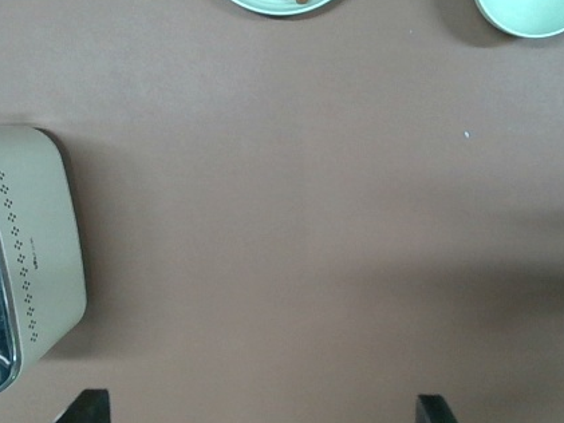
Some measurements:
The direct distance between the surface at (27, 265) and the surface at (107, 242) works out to 13.8 cm.
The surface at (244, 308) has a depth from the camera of 64.4 cm.
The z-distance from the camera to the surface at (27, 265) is 50.2 cm.
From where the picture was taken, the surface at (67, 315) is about 58.3 cm away.
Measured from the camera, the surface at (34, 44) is 59.7 cm away.
